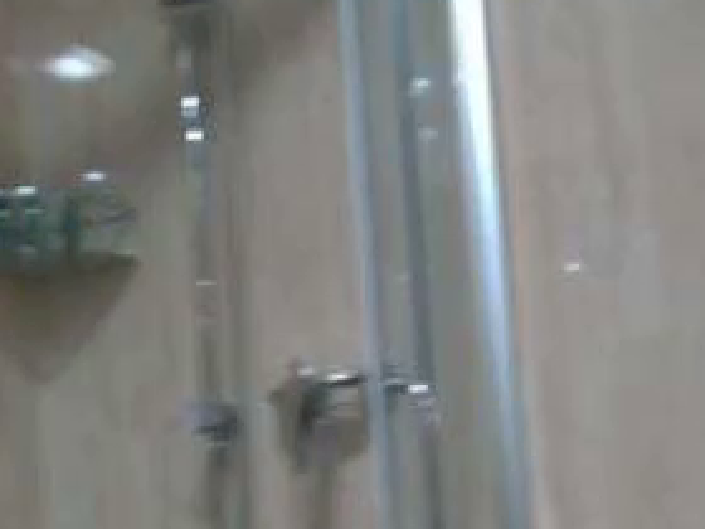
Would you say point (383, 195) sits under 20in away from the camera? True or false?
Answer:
False
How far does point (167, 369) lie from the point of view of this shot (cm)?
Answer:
144.3cm
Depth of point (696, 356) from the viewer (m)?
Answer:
1.143m
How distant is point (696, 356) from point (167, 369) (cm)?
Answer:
87.0cm
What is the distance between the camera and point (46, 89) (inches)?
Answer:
62.0in
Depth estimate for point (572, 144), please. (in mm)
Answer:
1238mm
